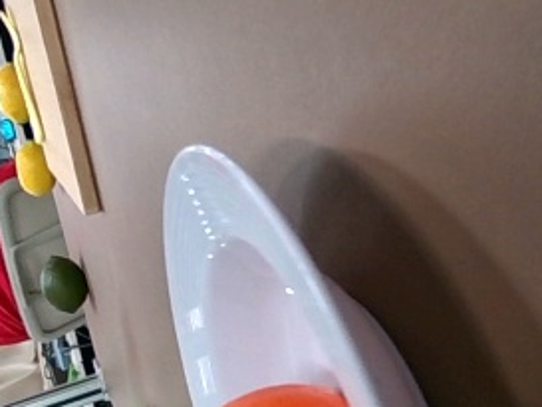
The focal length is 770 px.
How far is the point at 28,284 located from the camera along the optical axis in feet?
6.410

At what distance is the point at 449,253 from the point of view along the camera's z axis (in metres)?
0.179

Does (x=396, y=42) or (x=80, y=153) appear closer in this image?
(x=396, y=42)

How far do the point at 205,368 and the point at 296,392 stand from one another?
0.105 metres

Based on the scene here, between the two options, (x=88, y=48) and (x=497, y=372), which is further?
(x=88, y=48)

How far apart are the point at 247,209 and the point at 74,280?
1.047 meters

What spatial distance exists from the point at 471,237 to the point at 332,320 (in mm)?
37

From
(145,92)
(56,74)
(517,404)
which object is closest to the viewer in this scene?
(517,404)

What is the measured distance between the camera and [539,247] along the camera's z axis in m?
0.147

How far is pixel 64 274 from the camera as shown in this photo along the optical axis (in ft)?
3.948

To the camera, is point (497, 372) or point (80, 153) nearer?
point (497, 372)

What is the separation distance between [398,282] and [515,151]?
6.9cm

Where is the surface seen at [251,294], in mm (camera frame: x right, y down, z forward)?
(-7, 33, 280)

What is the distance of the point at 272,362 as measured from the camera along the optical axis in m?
0.287

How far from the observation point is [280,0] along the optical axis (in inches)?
9.40

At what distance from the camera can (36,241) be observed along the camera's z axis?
1956mm

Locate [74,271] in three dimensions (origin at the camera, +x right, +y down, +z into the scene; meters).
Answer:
(-0.295, 0.103, 1.209)

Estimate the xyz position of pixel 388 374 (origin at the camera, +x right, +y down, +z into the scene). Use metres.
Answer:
(0.030, 0.044, 0.195)

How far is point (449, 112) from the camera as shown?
16.5 centimetres

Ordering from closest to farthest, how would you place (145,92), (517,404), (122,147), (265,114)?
(517,404) < (265,114) < (145,92) < (122,147)

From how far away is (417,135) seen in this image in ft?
0.590

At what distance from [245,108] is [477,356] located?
149mm
